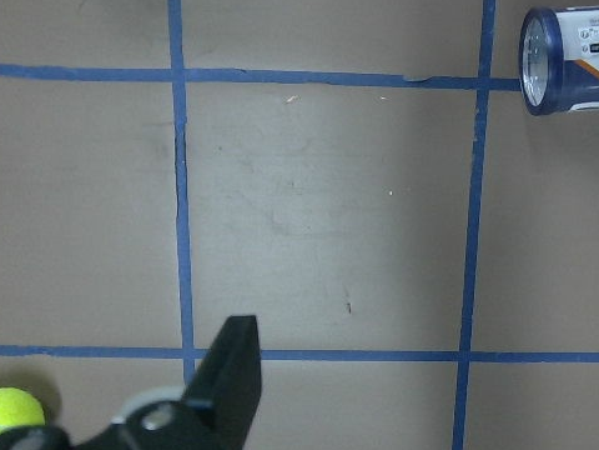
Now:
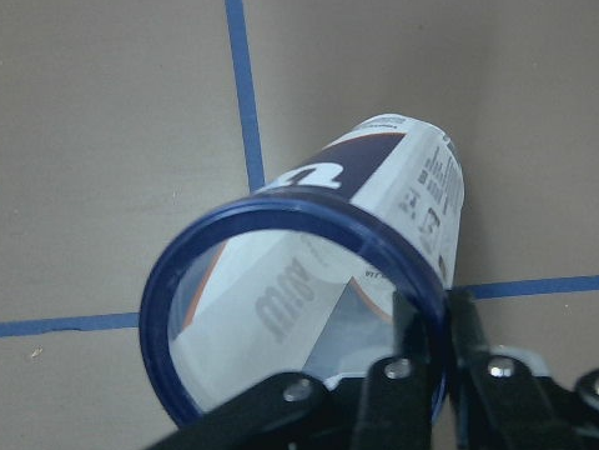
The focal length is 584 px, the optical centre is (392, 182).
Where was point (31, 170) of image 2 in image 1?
out of view
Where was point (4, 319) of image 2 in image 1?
[272, 66]
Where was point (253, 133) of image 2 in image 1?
out of view
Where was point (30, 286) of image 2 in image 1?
[300, 41]
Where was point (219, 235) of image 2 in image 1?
moved
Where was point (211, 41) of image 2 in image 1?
out of view
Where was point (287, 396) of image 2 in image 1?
on the gripper
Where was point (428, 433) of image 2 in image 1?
on the gripper
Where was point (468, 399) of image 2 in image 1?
on the gripper
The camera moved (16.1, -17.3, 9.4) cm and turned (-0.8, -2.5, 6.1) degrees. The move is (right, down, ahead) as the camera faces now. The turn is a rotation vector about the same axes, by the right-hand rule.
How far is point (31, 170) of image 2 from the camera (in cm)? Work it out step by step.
In image 1: out of view, so can't triangulate
Depth ≈ 34.3 cm
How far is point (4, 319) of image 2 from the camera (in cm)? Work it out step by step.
In image 1: (272, 66)
Lens distortion: small
With the camera's turn undone = (272, 66) rotated by (0.8, 2.5, -6.1) degrees = (286, 71)
Parallax in x = 286 - 4 = 282 px
Pixels from centre = 286 - 392 = -106 px
Depth = (focal length * move right - pixels from centre * move ahead) / parallax = (584 * 16.1 - (-106) * 9.4) / 282 = (9402.4 - (-996.4)) / 282 = 10398.8 / 282 = 36.9 cm
